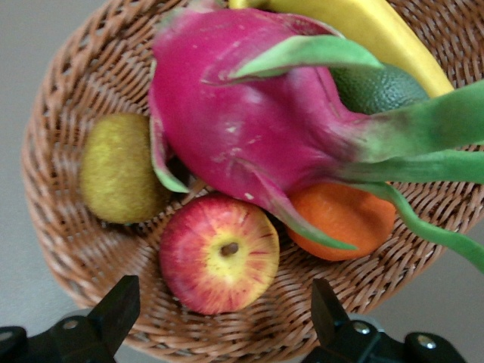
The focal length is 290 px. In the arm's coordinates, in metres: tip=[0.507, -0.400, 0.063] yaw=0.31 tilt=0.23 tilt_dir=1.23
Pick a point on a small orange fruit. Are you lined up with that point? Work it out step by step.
Small orange fruit: at (345, 219)
Going straight down, the gripper lands at: (225, 295)
Error right in the picture ≈ 0.069 m
Error up in the picture ≈ 0.041 m
Picture right, in the arm's axes = (cos(yaw), sin(yaw)) = (cos(0.31), sin(0.31)) = (0.952, 0.305)
Picture up, in the arm's axes = (-sin(yaw), cos(yaw)) = (-0.305, 0.952)
Move = error right × picture right + error up × picture up = 0.069 × (0.952, 0.305) + 0.041 × (-0.305, 0.952) = (0.053, 0.060) m
Target = tip + move = (0.507, -0.400) + (0.053, 0.060) = (0.560, -0.340) m
Length of the move = √(0.053² + 0.060²) = 0.080 m
Lined up (within 0.02 m)? 0.080 ≥ 0.02, so no
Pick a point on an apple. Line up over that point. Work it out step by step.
Apple: at (219, 254)
Going straight down, the gripper lands at: (225, 295)
Error right in the picture ≈ -0.003 m
Error up in the picture ≈ 0.023 m
Picture right, in the arm's axes = (cos(yaw), sin(yaw)) = (cos(0.31), sin(0.31)) = (0.952, 0.305)
Picture up, in the arm's axes = (-sin(yaw), cos(yaw)) = (-0.305, 0.952)
Move = error right × picture right + error up × picture up = -0.003 × (0.952, 0.305) + 0.023 × (-0.305, 0.952) = (-0.010, 0.021) m
Target = tip + move = (0.507, -0.400) + (-0.010, 0.021) = (0.497, -0.379) m
Length of the move = √((-0.010)² + 0.021²) = 0.023 m
Already lined up (within 0.02 m)? 0.023 ≥ 0.02, so no
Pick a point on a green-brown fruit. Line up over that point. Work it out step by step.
Green-brown fruit: at (120, 167)
Going straight down, the gripper lands at: (225, 295)
Error right in the picture ≈ -0.058 m
Error up in the picture ≈ 0.072 m
Picture right, in the arm's axes = (cos(yaw), sin(yaw)) = (cos(0.31), sin(0.31)) = (0.952, 0.305)
Picture up, in the arm's axes = (-sin(yaw), cos(yaw)) = (-0.305, 0.952)
Move = error right × picture right + error up × picture up = -0.058 × (0.952, 0.305) + 0.072 × (-0.305, 0.952) = (-0.077, 0.051) m
Target = tip + move = (0.507, -0.400) + (-0.077, 0.051) = (0.430, -0.349) m
Length of the move = √((-0.077)² + 0.051²) = 0.092 m
Already lined up (within 0.02 m)? 0.092 ≥ 0.02, so no
